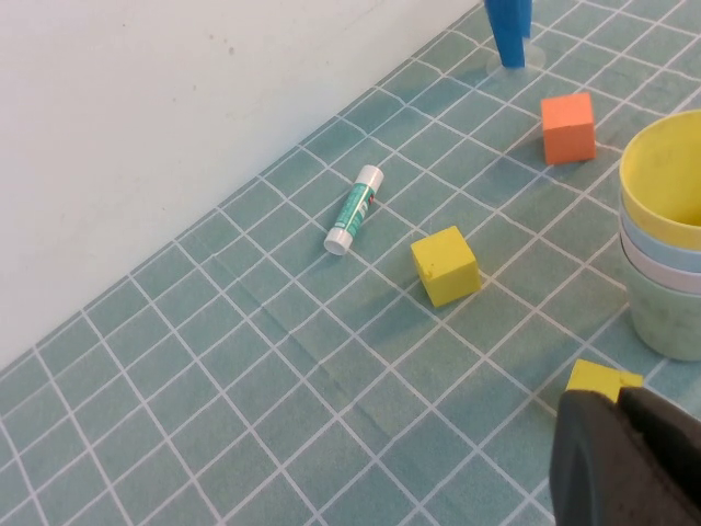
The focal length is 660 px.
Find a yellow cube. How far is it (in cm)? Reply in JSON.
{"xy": [446, 263], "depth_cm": 44.1}
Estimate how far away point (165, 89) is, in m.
0.522
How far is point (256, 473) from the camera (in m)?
0.427
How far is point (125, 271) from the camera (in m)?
0.581
